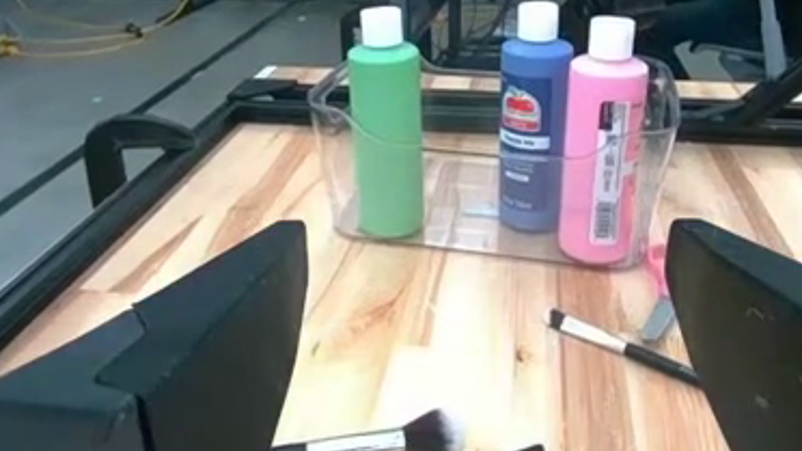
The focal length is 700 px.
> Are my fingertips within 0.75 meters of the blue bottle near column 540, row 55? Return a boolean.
true
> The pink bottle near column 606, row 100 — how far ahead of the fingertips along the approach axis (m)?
0.32 meters
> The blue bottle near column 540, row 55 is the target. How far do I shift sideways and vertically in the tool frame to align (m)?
right: 0.06 meters, then down: 0.05 meters
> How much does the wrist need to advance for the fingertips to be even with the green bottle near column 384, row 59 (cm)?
35 centimeters
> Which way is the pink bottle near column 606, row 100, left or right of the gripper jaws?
right
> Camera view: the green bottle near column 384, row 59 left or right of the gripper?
left
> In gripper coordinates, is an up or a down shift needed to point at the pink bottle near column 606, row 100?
down
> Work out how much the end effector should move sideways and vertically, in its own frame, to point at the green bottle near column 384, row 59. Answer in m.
left: 0.05 meters, then down: 0.06 meters
